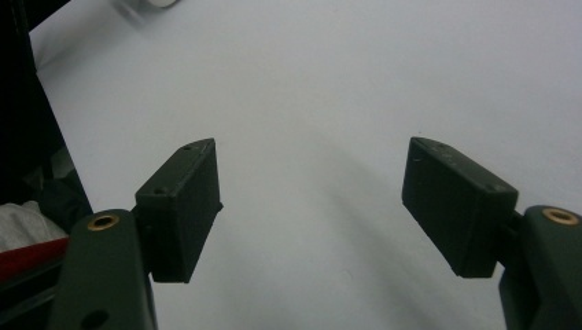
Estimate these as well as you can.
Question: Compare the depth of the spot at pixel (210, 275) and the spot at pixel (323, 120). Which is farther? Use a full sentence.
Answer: Comparing the spot at pixel (210, 275) with the spot at pixel (323, 120), the object at greater depth is the spot at pixel (323, 120).

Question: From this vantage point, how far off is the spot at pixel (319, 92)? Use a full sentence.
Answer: From the viewpoint of this photo, the spot at pixel (319, 92) is 207 mm away.

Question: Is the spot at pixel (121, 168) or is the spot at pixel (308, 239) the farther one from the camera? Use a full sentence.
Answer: When the spot at pixel (121, 168) and the spot at pixel (308, 239) are compared by camera distance, the farther is the spot at pixel (121, 168).

